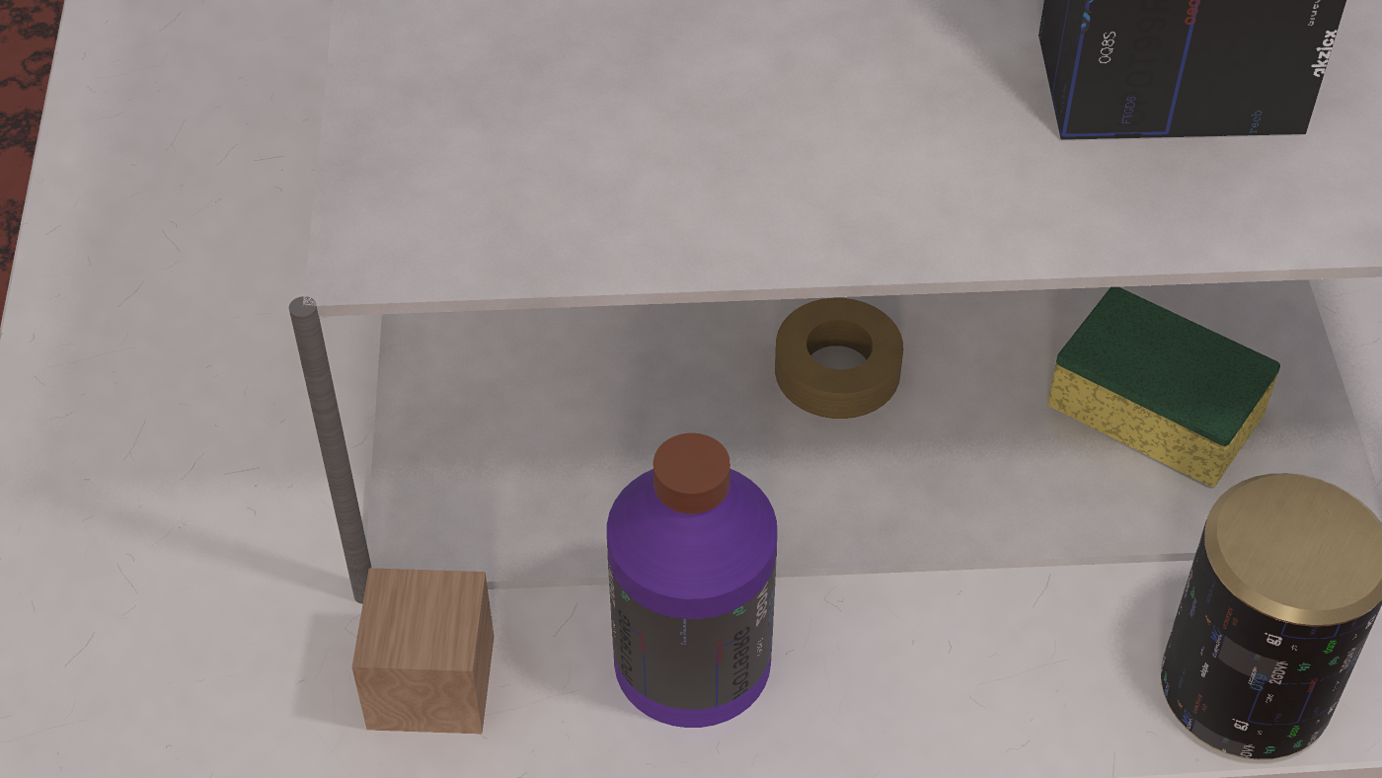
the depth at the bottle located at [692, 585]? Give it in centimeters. 80.7 cm
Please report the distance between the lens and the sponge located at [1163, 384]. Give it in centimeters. 94.9 cm
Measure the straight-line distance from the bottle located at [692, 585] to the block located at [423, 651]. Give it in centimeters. 12.3 cm
